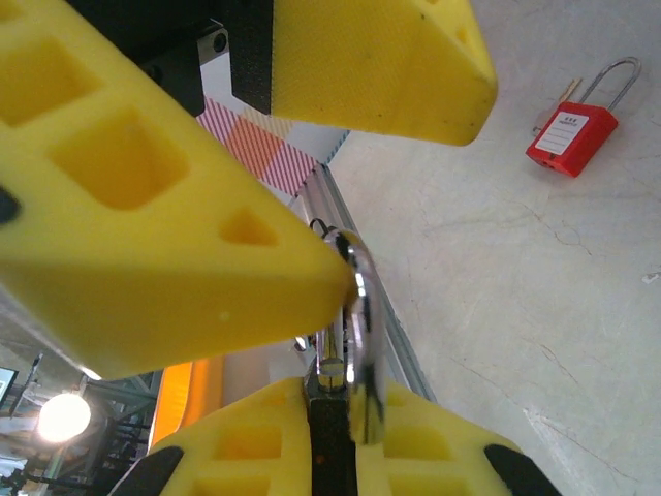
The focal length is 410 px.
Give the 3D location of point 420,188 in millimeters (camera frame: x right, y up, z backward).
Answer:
(104, 67, -445)

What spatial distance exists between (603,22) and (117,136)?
16.04 inches

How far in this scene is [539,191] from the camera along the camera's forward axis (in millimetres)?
310

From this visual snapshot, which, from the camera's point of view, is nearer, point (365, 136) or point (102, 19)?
point (102, 19)

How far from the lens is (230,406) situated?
0.254ft

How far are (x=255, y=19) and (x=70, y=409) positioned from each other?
54.49 inches

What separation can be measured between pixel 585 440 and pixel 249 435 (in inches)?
8.93

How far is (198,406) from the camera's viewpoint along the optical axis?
61.1 cm

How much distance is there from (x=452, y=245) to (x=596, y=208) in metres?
0.121

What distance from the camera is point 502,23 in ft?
1.439

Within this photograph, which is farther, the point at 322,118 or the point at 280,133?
the point at 280,133

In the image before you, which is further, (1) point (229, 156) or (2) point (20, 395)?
(2) point (20, 395)

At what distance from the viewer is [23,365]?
309.1 cm

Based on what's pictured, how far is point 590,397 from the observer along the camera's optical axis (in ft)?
0.740

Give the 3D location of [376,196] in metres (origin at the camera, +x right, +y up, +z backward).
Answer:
(0.065, 0.067, -0.520)

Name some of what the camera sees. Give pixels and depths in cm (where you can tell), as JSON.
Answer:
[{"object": "red padlock", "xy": [574, 128], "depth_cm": 28.0}, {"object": "held padlock", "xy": [351, 310]}]

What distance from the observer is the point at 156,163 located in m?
0.048

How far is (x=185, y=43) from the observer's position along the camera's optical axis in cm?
10.7
